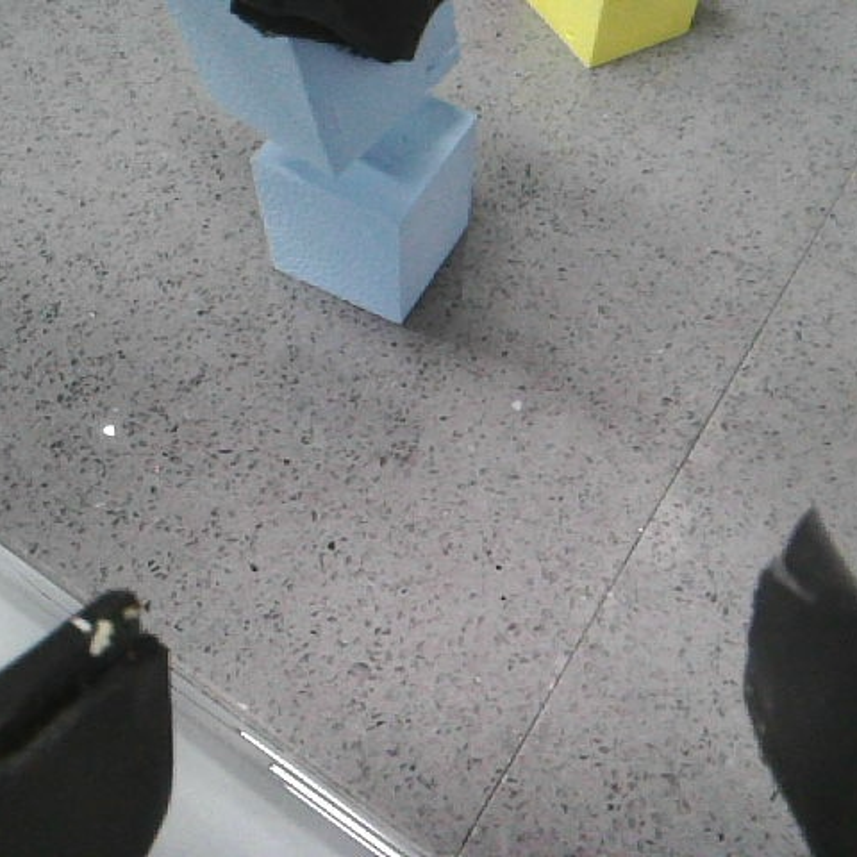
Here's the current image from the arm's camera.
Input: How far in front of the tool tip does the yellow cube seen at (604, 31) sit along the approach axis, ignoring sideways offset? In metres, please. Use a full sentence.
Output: In the gripper's forward direction, the gap from the tips to the yellow cube seen at (604, 31) measures 0.345 metres.
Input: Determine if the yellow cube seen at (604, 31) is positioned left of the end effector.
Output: Nope.
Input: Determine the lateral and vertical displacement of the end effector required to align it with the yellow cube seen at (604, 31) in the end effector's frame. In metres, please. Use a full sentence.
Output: The in-plane displacement from the gripper axis to the yellow cube seen at (604, 31) amounts to 0.073 metres to the right and 0.090 metres up.
